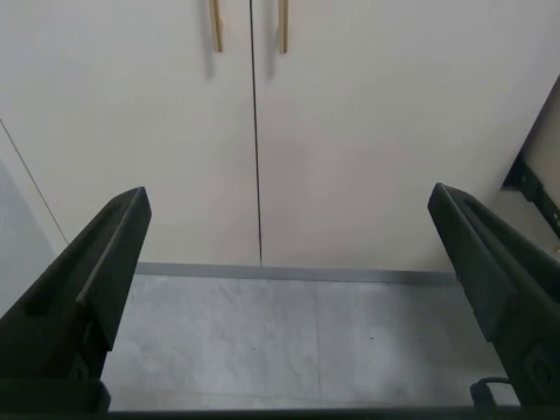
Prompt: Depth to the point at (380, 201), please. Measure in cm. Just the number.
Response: 69.4

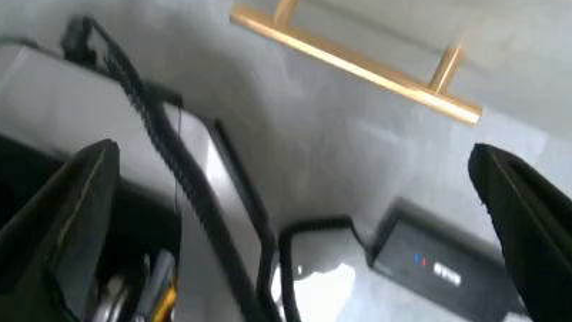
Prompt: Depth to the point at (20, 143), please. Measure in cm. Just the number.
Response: 49.6

